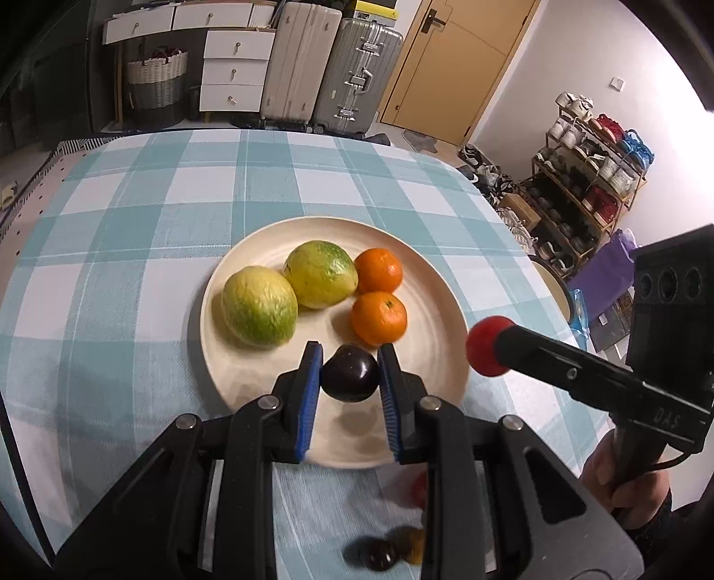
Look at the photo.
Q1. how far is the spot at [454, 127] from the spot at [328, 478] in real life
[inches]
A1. 98.7 inches

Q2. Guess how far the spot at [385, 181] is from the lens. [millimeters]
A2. 368 millimeters

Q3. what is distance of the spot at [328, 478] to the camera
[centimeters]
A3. 13.6 centimeters

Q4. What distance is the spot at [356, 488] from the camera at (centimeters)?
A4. 13.6 centimeters

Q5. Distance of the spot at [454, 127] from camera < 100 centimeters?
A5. no

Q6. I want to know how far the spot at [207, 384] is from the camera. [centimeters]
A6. 15.0 centimeters

